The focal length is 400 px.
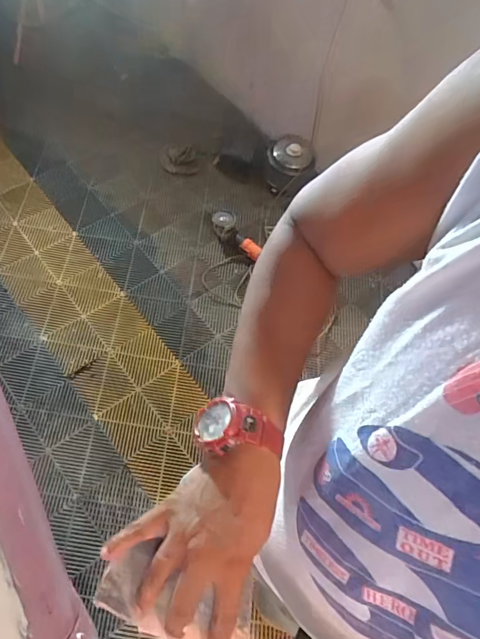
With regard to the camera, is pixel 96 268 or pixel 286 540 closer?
pixel 286 540

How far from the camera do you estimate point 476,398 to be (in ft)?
0.739

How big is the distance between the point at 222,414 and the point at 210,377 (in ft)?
4.066

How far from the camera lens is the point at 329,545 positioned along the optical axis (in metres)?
0.324

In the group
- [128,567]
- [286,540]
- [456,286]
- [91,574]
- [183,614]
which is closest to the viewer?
[456,286]

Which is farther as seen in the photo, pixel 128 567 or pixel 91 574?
pixel 91 574

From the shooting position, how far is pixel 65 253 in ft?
5.674

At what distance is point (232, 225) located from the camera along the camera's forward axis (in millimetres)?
1833

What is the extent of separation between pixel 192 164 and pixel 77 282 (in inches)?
29.81

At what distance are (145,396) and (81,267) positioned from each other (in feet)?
2.158

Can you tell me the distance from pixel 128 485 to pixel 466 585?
1242mm

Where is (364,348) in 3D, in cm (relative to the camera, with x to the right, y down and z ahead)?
(8.6, 2.4, 30.9)

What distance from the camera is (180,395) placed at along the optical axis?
1.512m

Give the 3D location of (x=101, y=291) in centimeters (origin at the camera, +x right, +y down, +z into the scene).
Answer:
(-60.4, -11.5, 167.9)

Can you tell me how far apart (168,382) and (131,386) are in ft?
0.478

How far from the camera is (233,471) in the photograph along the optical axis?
1.047 feet

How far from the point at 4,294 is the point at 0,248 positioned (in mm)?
247

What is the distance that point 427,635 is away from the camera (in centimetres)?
27.6

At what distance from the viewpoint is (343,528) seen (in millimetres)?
310

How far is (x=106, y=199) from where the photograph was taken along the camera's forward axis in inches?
73.85

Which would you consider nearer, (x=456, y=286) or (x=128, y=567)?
(x=456, y=286)

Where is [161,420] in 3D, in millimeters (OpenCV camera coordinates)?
(-305, 383, 1442)

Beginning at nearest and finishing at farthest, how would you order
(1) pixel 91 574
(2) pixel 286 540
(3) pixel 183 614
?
(3) pixel 183 614 → (2) pixel 286 540 → (1) pixel 91 574
